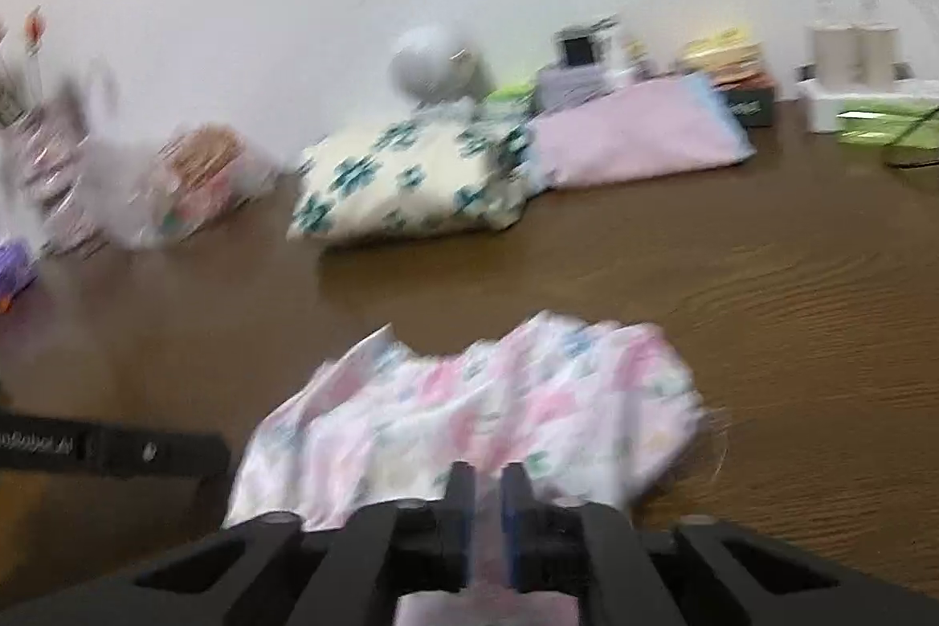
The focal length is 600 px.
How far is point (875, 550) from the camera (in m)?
0.14
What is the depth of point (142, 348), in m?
0.39
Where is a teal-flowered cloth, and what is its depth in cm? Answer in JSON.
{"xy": [445, 169], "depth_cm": 36.2}
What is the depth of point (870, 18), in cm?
42.7
